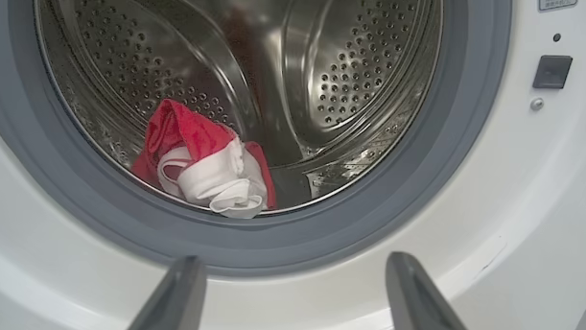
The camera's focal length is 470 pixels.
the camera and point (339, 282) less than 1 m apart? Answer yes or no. Yes.
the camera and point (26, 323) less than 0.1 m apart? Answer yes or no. No.
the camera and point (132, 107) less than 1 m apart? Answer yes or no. Yes.
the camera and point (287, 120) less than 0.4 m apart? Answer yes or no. No.
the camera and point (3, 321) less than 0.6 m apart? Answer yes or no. Yes.
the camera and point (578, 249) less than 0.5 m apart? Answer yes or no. Yes.
